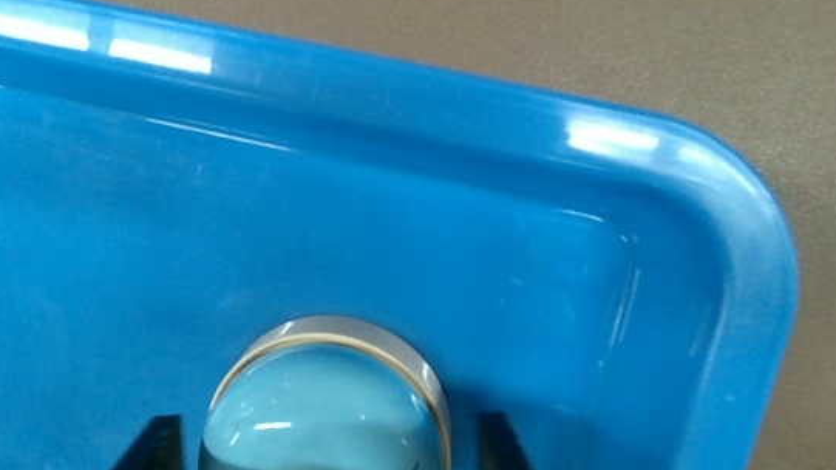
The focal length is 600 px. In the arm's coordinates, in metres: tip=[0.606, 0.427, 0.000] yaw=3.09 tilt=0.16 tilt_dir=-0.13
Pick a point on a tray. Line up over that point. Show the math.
Tray: at (115, 192)
Where the gripper would land: (328, 432)
Gap right in the picture ~ -0.058 m
Gap up in the picture ~ 0.066 m
Picture right, in the arm's axes = (cos(yaw), sin(yaw)) = (cos(3.09), sin(3.09)) = (-0.999, 0.052)
Picture up, in the arm's axes = (-sin(yaw), cos(yaw)) = (-0.052, -0.999)
Move = gap right * picture right + gap up * picture up = -0.058 * (-0.999, 0.052) + 0.066 * (-0.052, -0.999) = (0.055, -0.069) m
Target = tip + move = (0.606, 0.427) + (0.055, -0.069) = (0.661, 0.358) m
Length of the move = sqrt(0.055**2 + (-0.069)**2) = 0.088 m
Already lined up (within 0.02 m)? 0.088 >= 0.02, so no
